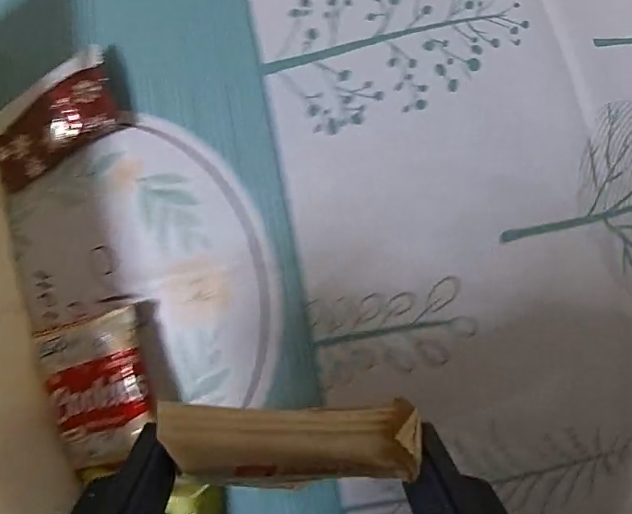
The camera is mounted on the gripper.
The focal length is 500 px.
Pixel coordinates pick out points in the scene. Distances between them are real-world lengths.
Operator: Length of the straight line joining the spot at pixel (193, 11) and the spot at pixel (382, 428)?
Robot: 8.6 inches
Operator: Length of the straight line joining the spot at pixel (581, 2) and the spot at pixel (481, 495)?
Robot: 9.1 inches
Operator: Length of the straight line joining the spot at pixel (80, 341) and the spot at pixel (539, 277)?
Robot: 8.4 inches
Operator: Verify: the spot at pixel (80, 341) has smaller depth from the camera than the spot at pixel (481, 495).
Robot: no
Operator: Given the spot at pixel (382, 428) and the spot at pixel (581, 2), return the one farther from the camera.
Robot: the spot at pixel (581, 2)
Operator: Range to the spot at pixel (193, 11)?
Robot: 8.8 inches
Operator: Distance of the spot at pixel (506, 336) from the lens?
Robot: 7.9 inches
Operator: Estimate the camera's range to the spot at pixel (539, 277).
Robot: 7.8 inches
